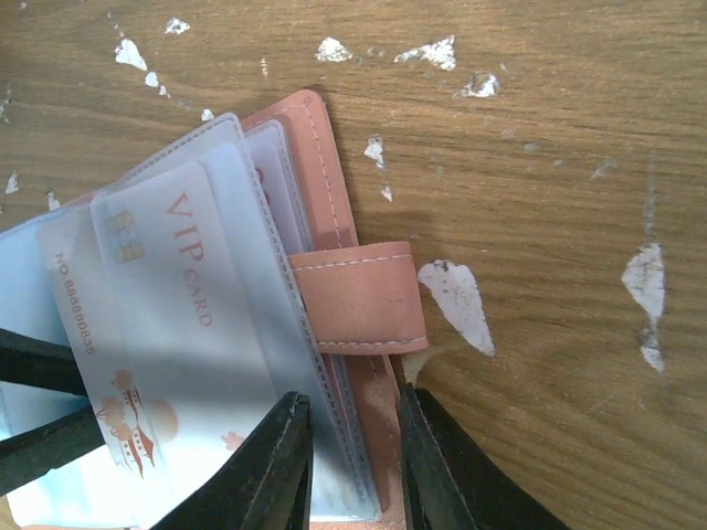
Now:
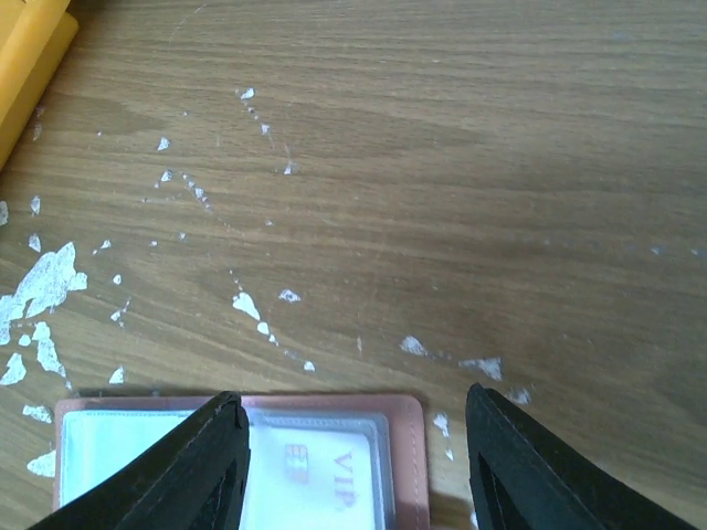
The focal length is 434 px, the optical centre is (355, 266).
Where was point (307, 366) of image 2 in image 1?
[205, 115]
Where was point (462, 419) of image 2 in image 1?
[404, 141]
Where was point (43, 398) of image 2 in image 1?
out of view
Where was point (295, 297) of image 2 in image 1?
[183, 26]
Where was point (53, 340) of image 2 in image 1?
out of view
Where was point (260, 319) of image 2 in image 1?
[147, 69]
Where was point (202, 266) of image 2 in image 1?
[78, 18]
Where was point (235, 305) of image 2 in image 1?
[119, 58]
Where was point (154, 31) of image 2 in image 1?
out of view
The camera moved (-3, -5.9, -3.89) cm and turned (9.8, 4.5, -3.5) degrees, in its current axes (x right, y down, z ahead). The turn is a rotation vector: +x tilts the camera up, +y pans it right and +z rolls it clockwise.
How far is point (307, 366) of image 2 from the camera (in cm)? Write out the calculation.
Match in image 1: (205, 115)
Lens distortion: small
Without the rotation = (205, 115) rotated by (-9.8, -4.5, 3.5) degrees = (181, 182)
Disparity in y = 182 - 366 = -184 px
Pixels from centre = 182 - 266 = -84 px
Depth = (focal length * move down - pixels from centre * move ahead) / disparity = (434 * (-5.9) - (-84) * (-3.89)) / (-184) = (-2560.6 - 326.76) / (-184) = -2887.36 / (-184) = 15.7 cm
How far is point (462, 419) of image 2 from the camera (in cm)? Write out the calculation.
Match in image 1: (404, 141)
Lens distortion: small
Without the rotation = (404, 141) rotated by (-9.8, -4.5, 3.5) degrees = (374, 221)
Disparity in y = 221 - 419 = -198 px
Pixels from centre = 221 - 266 = -45 px
Depth = (focal length * move down - pixels from centre * move ahead) / disparity = (434 * (-5.9) - (-45) * (-3.89)) / (-198) = (-2560.6 - 175.05) / (-198) = -2735.65 / (-198) = 13.8 cm
